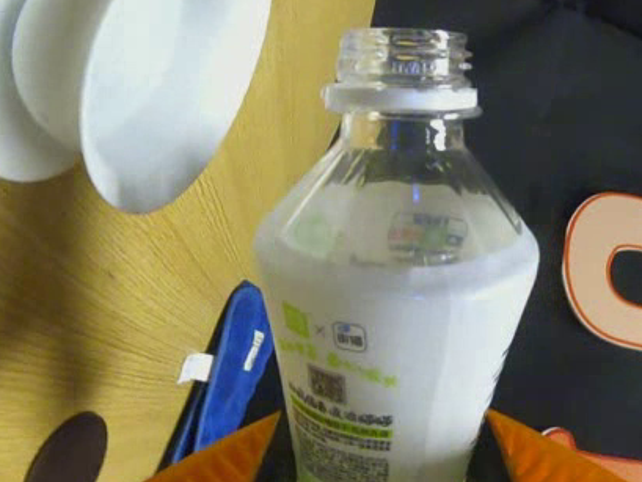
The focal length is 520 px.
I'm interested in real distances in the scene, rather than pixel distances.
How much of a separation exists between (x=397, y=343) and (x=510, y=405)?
528 millimetres

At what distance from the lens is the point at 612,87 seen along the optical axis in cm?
62.2

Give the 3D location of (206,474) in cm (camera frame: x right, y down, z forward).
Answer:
(-2.9, 6.4, 10.7)

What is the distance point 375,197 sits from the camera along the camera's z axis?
0.085m

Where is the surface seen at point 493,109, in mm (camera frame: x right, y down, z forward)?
(240, -208, 652)

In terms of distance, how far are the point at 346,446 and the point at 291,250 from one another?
51 millimetres

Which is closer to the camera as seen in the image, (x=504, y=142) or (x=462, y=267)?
(x=462, y=267)

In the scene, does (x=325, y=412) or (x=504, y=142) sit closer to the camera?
(x=325, y=412)

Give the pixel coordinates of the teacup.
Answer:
(156, 52)

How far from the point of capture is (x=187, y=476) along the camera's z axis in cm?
10.6

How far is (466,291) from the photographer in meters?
0.076

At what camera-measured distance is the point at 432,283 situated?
0.076m

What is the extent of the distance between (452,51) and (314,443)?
0.097 meters

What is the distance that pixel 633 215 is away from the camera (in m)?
0.574

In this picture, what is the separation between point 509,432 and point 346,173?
0.295 ft

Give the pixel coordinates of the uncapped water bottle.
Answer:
(393,327)

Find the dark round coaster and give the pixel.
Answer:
(66, 462)

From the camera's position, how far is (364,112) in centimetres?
8.6

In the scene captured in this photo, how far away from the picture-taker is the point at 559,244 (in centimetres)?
57.9
